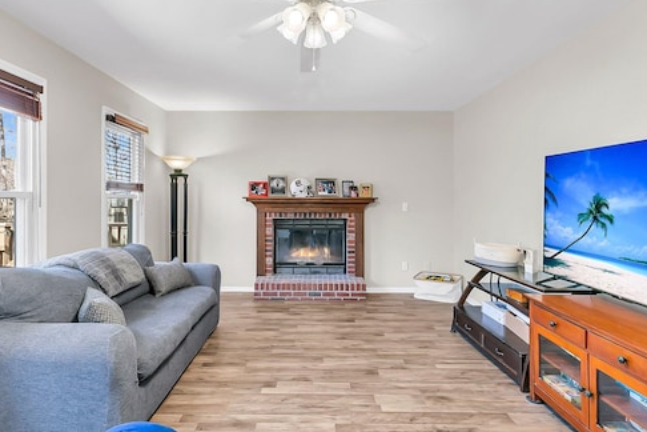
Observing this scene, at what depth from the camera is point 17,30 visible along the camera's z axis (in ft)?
8.26

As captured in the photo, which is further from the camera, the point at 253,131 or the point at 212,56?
the point at 253,131

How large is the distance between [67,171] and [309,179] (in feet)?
9.72

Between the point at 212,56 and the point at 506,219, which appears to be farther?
the point at 506,219

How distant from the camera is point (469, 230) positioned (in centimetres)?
483

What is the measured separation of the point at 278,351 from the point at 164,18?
263cm

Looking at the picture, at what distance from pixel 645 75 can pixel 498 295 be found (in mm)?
1734

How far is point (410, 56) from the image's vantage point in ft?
10.9

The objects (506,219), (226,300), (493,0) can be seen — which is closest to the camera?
(493,0)

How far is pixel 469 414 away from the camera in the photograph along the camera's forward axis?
7.44ft

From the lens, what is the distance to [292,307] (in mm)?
4553

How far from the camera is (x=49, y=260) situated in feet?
8.24

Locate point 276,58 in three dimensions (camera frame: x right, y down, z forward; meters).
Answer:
(-0.42, -1.35, 3.29)

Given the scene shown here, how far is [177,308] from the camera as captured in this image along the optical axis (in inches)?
109

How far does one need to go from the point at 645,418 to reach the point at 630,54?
6.78 ft

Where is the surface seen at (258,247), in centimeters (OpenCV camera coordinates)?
(-90, 44, 519)

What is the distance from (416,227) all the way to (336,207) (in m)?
1.14

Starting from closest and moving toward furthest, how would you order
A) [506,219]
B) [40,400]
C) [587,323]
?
1. [40,400]
2. [587,323]
3. [506,219]

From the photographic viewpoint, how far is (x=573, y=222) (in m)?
2.66

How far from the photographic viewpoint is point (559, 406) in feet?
7.21

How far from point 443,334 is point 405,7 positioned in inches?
109

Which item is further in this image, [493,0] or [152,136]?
[152,136]

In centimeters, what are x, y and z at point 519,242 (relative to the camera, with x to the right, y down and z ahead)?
(178, 24, 360)
